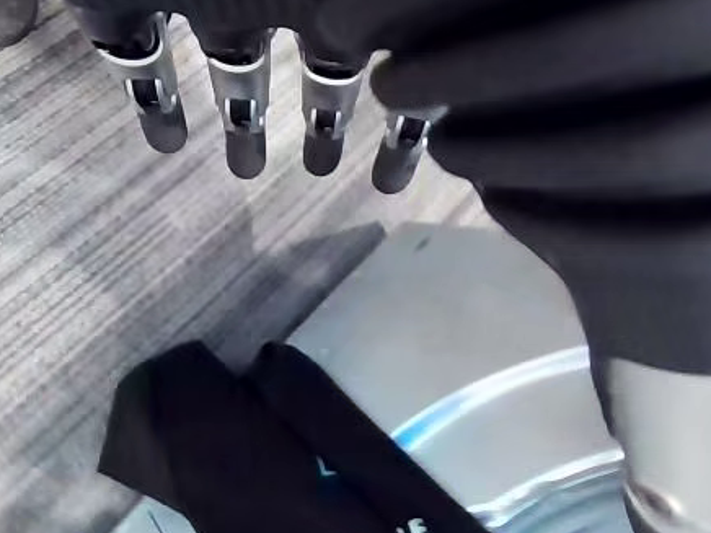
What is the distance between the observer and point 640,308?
70mm

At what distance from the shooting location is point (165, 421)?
0.35 m

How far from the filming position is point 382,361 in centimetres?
37.6

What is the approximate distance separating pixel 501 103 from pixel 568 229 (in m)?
0.02

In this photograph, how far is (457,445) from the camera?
1.006 ft

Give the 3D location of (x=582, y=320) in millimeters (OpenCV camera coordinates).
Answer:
(36, 8, 80)

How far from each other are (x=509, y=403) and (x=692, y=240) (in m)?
0.28

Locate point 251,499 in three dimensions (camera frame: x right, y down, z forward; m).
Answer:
(-0.061, 0.136, 0.295)

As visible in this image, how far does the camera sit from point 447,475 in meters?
0.30

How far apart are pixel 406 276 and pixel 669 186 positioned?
40.5 centimetres

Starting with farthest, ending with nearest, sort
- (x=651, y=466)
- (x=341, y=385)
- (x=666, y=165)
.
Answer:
(x=341, y=385) > (x=651, y=466) > (x=666, y=165)

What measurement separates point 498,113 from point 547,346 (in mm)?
293

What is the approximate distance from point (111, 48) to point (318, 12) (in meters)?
0.07

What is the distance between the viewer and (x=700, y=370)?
0.07 metres

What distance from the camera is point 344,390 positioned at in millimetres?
370

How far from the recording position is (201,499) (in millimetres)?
305

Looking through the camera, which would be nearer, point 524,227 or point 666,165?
point 666,165

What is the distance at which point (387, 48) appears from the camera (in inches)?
2.42

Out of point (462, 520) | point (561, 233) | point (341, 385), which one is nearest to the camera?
point (561, 233)

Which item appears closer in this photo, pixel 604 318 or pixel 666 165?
pixel 666 165

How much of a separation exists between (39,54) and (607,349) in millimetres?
477

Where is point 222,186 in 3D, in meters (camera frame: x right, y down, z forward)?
(-0.134, -0.080, 0.491)

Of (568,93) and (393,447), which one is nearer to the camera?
(568,93)
